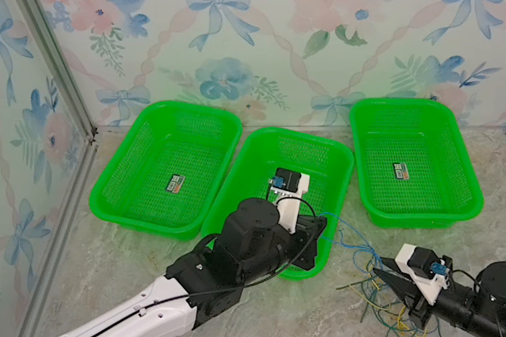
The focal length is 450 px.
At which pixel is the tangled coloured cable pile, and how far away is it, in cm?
(378, 298), 91.6 cm
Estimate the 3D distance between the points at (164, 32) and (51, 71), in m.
0.30
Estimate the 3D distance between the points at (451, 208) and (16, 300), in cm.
99.2
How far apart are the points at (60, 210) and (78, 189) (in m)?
0.07
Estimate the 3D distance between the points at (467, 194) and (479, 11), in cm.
41.1
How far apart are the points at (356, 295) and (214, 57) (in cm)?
64.7
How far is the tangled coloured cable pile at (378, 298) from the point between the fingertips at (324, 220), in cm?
27.6
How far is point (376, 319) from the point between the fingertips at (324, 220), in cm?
26.8
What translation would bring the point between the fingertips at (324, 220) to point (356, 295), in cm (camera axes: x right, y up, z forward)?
8.7, -17.6, 18.7
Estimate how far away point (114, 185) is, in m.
1.03
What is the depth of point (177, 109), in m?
1.19
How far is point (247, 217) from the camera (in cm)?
56.2
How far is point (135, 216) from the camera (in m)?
1.05
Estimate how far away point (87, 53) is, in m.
1.08
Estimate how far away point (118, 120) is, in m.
1.25
